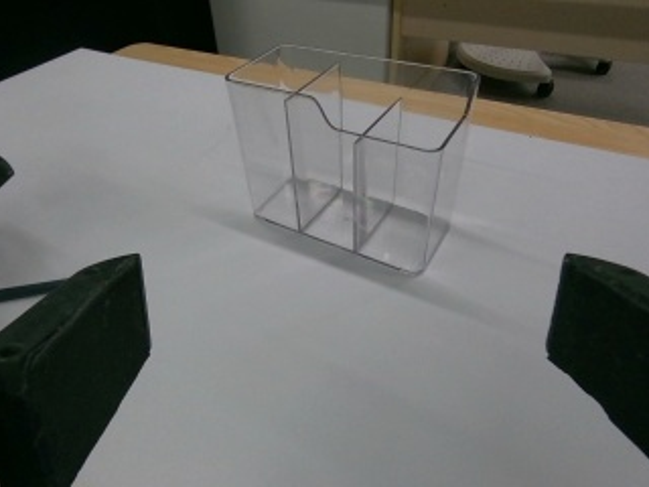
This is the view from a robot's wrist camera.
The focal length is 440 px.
Quick one: the organizer near (351,153) or the spot at pixel (552,175), which is farther out from the camera? Reply in plain English. -> Looking at the spot at pixel (552,175) and the organizer near (351,153), the one further back is the spot at pixel (552,175).
Quick one: the spot at pixel (280,390) or the spot at pixel (51,82), which is farther out from the camera? Reply in plain English. -> Looking at the spot at pixel (51,82) and the spot at pixel (280,390), the one further back is the spot at pixel (51,82).
Quick one: the spot at pixel (609,110) or the spot at pixel (282,155), which is farther out from the camera? Reply in plain English. -> Looking at the spot at pixel (282,155) and the spot at pixel (609,110), the one further back is the spot at pixel (609,110).
